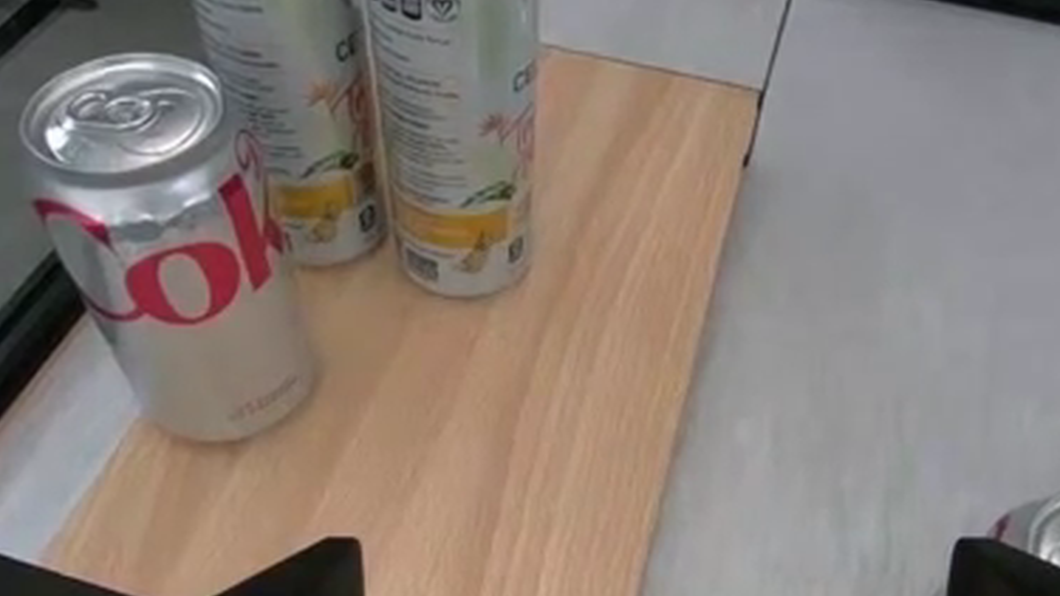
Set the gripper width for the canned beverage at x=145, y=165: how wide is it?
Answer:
Somewhere near 6.0 cm.
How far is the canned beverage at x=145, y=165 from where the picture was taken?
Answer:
It's about 24.4 cm away.
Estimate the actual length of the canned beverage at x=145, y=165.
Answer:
12.6 cm or so.
